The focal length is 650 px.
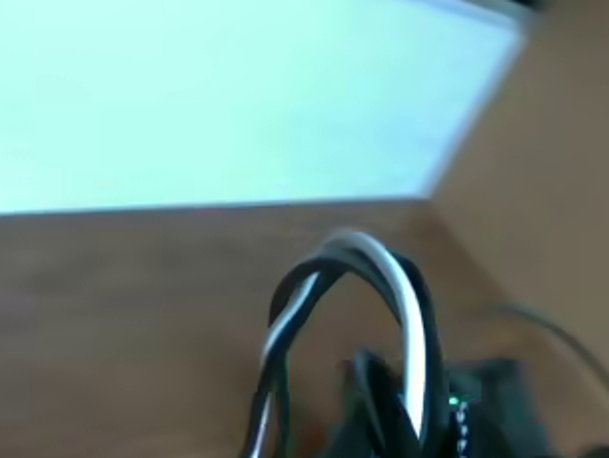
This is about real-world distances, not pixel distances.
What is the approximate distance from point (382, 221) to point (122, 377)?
0.538 m

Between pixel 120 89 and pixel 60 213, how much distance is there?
0.176 metres

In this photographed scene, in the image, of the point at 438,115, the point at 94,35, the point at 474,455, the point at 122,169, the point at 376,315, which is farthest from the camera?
the point at 438,115

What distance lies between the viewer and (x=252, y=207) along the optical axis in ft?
3.187

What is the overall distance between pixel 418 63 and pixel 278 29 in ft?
0.859

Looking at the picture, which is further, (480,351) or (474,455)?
(480,351)

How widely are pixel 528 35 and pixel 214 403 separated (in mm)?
753

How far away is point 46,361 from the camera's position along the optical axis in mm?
659

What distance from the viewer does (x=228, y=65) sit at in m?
0.765

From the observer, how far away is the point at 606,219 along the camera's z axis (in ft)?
3.069

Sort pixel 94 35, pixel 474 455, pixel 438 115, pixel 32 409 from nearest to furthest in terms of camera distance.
pixel 474 455, pixel 32 409, pixel 94 35, pixel 438 115

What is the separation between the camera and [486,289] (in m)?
1.071

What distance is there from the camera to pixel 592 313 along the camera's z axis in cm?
96.3

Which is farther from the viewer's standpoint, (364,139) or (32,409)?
(364,139)

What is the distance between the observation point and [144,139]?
2.551 feet

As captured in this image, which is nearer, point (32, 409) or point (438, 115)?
point (32, 409)

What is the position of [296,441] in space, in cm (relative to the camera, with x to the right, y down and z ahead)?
(-0.5, 22.1, 69.6)

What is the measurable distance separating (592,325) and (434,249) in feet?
0.943

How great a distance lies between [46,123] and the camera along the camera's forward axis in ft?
2.300

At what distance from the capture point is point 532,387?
917mm

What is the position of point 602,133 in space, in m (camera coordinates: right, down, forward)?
(0.457, -0.148, 0.932)

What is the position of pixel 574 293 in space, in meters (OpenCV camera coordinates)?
(0.431, 0.103, 0.985)

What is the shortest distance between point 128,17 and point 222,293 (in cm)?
32.9
